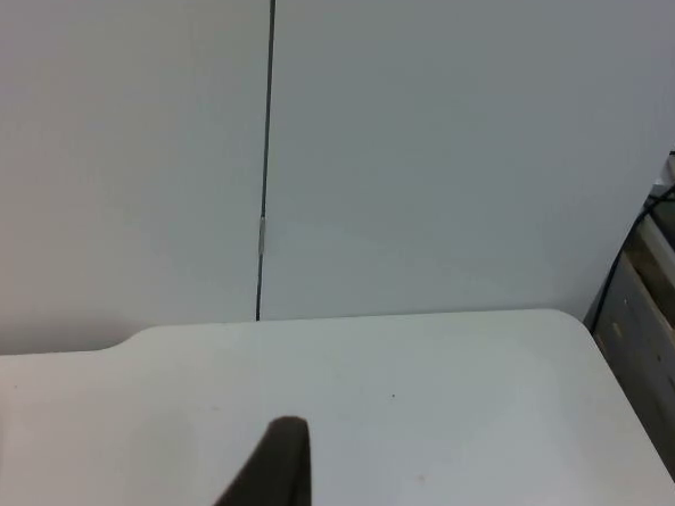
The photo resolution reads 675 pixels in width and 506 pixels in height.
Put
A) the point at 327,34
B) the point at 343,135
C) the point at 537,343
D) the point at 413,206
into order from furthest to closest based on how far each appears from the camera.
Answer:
the point at 537,343 → the point at 413,206 → the point at 343,135 → the point at 327,34

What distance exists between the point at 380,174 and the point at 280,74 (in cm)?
14.2

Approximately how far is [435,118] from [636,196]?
0.26 meters

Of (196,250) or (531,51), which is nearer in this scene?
(531,51)

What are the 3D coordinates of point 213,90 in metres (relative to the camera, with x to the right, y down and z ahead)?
(-0.100, -0.132, 0.570)

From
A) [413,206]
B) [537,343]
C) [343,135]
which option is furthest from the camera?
[537,343]

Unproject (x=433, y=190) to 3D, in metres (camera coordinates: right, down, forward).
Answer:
(0.094, -0.062, 0.684)

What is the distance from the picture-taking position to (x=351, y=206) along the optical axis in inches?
26.73

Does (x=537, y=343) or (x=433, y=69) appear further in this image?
(x=537, y=343)

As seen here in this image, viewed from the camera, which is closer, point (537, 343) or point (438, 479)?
point (438, 479)

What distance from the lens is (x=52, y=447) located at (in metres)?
0.61

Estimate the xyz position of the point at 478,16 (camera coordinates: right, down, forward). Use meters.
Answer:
(0.114, -0.191, 0.570)

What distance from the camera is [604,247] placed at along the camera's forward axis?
788 mm

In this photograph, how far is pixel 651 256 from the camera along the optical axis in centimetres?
96.0

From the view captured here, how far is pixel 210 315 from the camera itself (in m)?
0.75

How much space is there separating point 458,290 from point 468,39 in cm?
30.5

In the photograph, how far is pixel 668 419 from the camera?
939mm

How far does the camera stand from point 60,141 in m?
0.58

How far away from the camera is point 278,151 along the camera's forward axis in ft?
2.04

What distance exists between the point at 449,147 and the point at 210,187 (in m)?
0.22

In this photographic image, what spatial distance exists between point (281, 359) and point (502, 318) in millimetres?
271

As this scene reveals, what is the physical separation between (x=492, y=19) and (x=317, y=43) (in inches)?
5.69

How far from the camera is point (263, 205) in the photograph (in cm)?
65.9
